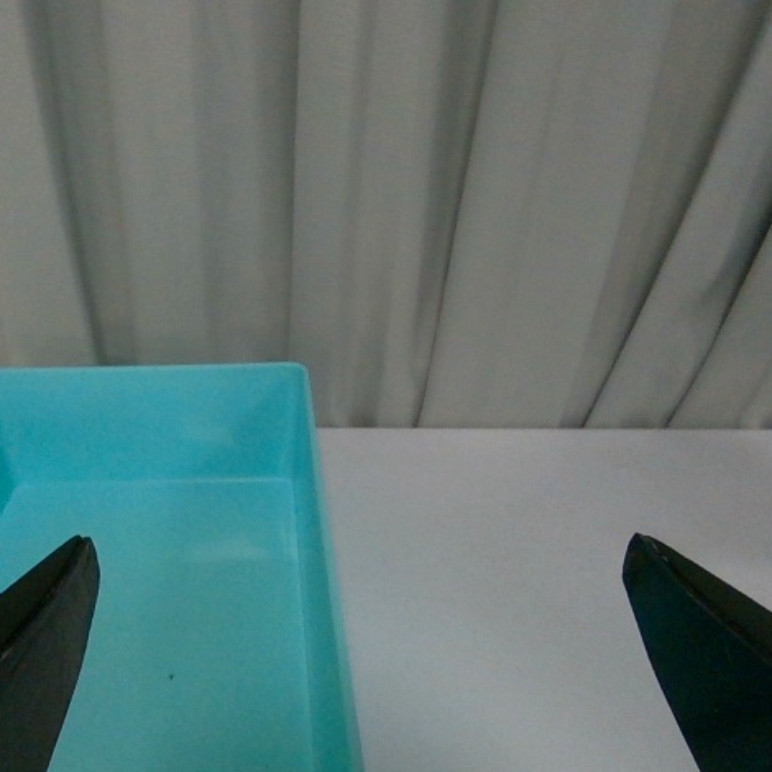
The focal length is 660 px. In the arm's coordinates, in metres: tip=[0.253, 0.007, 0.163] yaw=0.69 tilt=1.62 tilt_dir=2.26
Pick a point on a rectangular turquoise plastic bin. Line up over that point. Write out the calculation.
Rectangular turquoise plastic bin: pixel (214, 682)
Spot straight below the gripper: below the picture
Offset right in the picture: about -0.045 m
Offset up in the picture: about 0.170 m
Picture right, in the arm's axes = (cos(yaw), sin(yaw)) = (cos(0.69), sin(0.69)) = (0.771, 0.637)
Picture up, in the arm's axes = (-sin(yaw), cos(yaw)) = (-0.637, 0.771)
Move = offset right * picture right + offset up * picture up = -0.045 * (0.771, 0.637) + 0.170 * (-0.637, 0.771) = (-0.143, 0.102) m
Goal = tip + move = (0.253, 0.007) + (-0.143, 0.102) = (0.110, 0.109) m
Length of the move = sqrt((-0.143)^2 + 0.102^2) = 0.176 m
Lined up before moving (within 0.02 m)? 0.176 >= 0.02, so no
